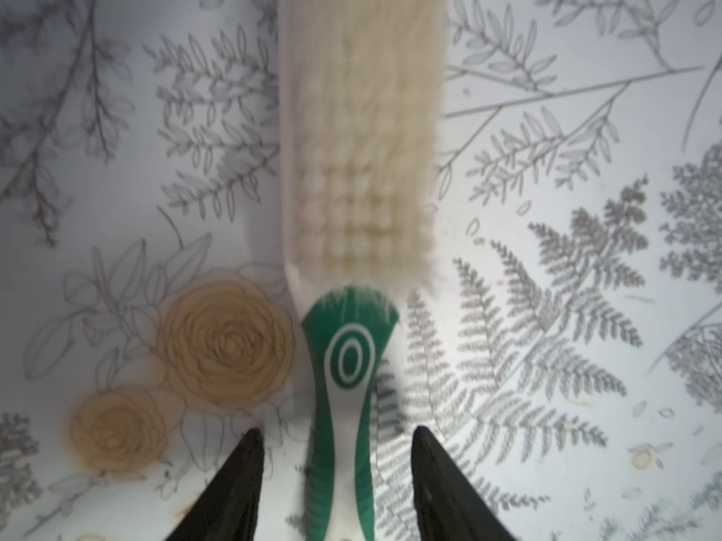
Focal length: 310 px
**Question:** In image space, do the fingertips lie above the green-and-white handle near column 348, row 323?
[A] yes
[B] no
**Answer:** B

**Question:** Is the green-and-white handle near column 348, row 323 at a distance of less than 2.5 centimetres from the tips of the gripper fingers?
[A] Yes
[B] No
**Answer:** B

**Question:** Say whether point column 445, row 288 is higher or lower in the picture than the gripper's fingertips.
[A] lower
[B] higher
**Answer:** B

